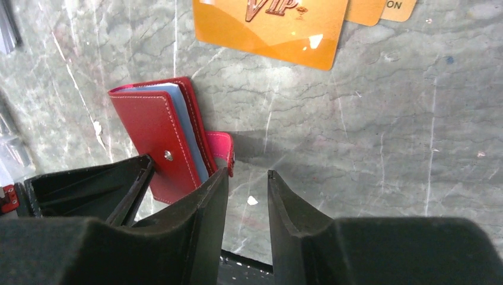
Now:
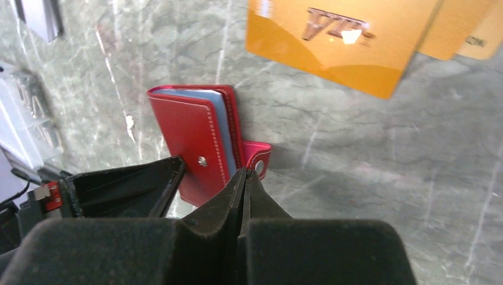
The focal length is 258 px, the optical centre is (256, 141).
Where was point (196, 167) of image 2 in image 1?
[163, 162]
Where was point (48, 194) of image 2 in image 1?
[3, 196]
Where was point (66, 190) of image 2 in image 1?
[23, 192]
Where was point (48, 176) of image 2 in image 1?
hidden
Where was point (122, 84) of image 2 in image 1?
[86, 90]
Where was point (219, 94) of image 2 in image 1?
[177, 85]
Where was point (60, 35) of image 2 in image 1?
[19, 47]
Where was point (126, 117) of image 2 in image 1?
[94, 124]
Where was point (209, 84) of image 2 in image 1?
[167, 78]
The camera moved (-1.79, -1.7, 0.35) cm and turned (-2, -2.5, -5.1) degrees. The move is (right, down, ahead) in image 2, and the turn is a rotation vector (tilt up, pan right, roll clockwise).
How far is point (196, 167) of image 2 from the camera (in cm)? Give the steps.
In image 1: (163, 162)
Lens distortion: small
Corrected for the turn = (163, 162) rotated by (2, 2.5, 5.1) degrees = (175, 145)
Shift in y = 145 - 167 = -22 px
Pixels from centre = 145 - 141 = 4 px
Depth = (focal length * move down - pixels from centre * move ahead) / shift = (258 * (-1.7) - 4 * 0.35) / (-22) = (-438.6 - 1.4) / (-22) = -440 / (-22) = 20.0 cm
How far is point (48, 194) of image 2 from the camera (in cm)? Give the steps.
In image 1: (3, 196)
Lens distortion: small
Corrected for the turn = (3, 196) rotated by (2, 2.5, 5.1) degrees = (22, 164)
Shift in y = 164 - 194 = -30 px
Pixels from centre = 164 - 141 = 23 px
Depth = (focal length * move down - pixels from centre * move ahead) / shift = (258 * (-1.7) - 23 * 0.35) / (-30) = (-438.6 - 8.05) / (-30) = -446.65 / (-30) = 14.9 cm
